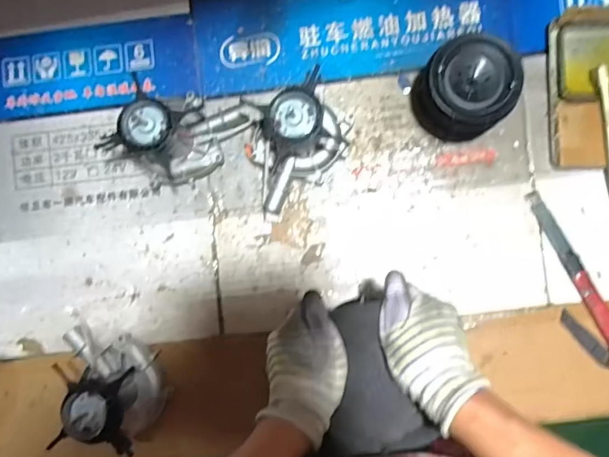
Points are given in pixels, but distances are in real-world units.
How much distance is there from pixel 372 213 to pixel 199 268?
242mm

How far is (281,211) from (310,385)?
0.815 ft

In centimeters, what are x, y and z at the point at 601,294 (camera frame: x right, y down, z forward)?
(37.1, 8.2, 50.9)

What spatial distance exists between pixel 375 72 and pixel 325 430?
43.3cm

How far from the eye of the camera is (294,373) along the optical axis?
378mm

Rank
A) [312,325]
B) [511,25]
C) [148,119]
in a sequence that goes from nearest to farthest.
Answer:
[312,325]
[148,119]
[511,25]

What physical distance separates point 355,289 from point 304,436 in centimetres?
22.3

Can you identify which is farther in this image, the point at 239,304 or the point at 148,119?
the point at 239,304

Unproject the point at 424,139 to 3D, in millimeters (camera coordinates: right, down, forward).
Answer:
(158, -117, 544)

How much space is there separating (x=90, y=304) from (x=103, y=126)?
24.2cm

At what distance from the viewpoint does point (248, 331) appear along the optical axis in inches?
22.11

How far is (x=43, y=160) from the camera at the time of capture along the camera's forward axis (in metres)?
0.587

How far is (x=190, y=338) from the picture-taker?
0.566 meters

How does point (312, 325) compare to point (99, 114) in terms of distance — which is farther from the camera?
point (99, 114)

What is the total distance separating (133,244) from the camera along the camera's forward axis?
577mm

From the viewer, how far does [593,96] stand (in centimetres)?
51.1

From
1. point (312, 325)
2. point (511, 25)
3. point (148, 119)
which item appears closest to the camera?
point (312, 325)

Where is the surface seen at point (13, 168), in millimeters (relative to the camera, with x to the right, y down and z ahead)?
(-395, -82, 587)

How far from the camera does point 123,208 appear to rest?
0.579m

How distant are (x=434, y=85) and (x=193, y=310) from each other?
411mm

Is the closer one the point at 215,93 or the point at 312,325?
the point at 312,325

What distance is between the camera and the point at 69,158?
0.586 m

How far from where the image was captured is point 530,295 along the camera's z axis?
52.3 cm
